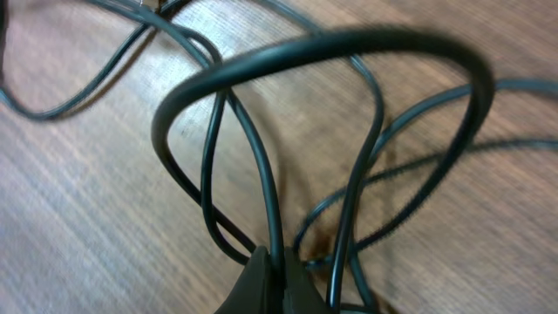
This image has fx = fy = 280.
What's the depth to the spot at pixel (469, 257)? Approx. 10.4 centimeters.
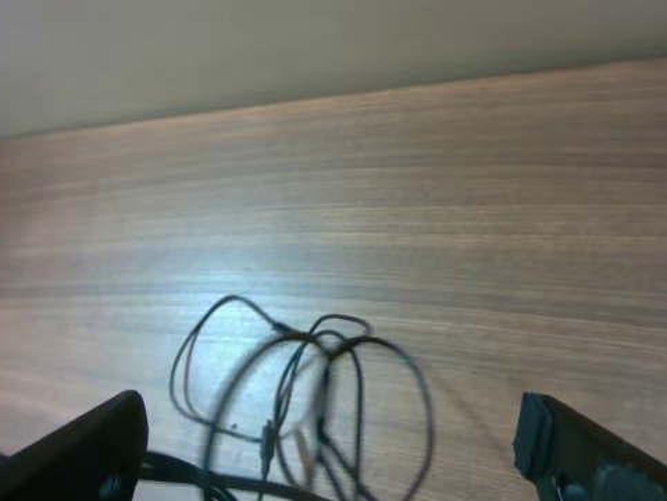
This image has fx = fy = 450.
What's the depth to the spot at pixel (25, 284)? Approx. 57.5 centimeters.
